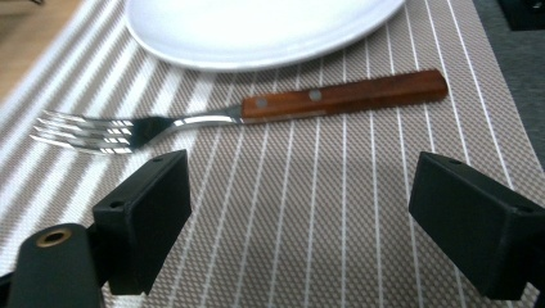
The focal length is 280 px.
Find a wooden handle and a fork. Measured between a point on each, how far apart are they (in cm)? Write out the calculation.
Wooden handle: pixel (413, 87), depth ≈ 13.0 cm
Fork: pixel (95, 136), depth ≈ 15.9 cm
Difference in the image plane ≈ 16.8 cm
Depth difference = 15.9 − 13.0 = 2.9 cm
Distance = √(difference in the image plane² + depth difference²) = √(16.8² + 2.9²) = 17.0 cm
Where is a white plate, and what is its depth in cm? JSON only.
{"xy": [207, 35], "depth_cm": 18.8}
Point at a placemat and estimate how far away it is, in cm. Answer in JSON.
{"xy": [303, 238], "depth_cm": 11.1}
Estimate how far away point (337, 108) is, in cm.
13.5
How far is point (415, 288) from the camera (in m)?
0.096
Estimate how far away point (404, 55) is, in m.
0.154
